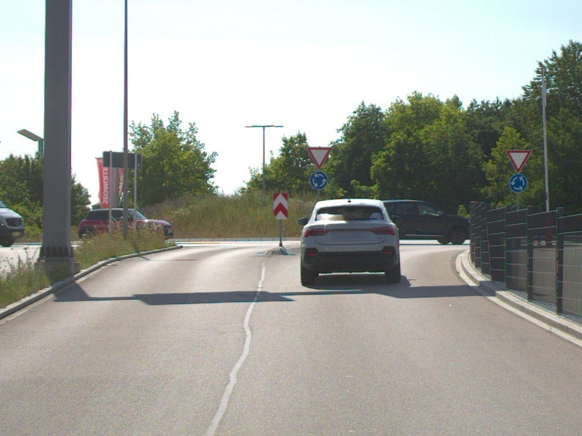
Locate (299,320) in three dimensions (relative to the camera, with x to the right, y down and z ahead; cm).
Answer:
(11, 134, 2094)

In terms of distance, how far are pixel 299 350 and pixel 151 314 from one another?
6.18 m

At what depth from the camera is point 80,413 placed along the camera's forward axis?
12043 mm

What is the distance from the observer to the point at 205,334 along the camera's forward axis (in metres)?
19.2

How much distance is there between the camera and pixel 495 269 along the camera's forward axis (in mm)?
31691

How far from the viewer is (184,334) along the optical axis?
19.3 meters

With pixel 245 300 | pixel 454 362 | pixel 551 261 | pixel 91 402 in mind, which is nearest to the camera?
pixel 91 402

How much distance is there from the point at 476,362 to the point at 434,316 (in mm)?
5861

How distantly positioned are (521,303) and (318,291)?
16.2ft

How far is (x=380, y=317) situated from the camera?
2108cm

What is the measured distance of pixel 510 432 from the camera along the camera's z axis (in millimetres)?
10717

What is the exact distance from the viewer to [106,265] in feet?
119

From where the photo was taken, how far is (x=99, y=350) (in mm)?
17463

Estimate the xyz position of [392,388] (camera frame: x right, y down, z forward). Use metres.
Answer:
(0.85, 1.42, 13.28)

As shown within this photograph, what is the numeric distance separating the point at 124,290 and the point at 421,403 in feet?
55.2

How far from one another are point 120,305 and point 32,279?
4280 millimetres

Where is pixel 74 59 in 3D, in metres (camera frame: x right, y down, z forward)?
(-4.58, -3.34, 33.88)

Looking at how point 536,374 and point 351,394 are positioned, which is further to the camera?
point 536,374

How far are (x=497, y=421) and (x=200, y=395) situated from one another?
2798 millimetres

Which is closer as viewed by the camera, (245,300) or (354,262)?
(245,300)

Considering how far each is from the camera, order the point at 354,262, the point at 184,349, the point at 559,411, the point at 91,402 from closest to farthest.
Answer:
the point at 559,411 → the point at 91,402 → the point at 184,349 → the point at 354,262

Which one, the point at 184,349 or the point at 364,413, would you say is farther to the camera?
the point at 184,349

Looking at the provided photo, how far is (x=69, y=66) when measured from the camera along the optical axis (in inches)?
1333
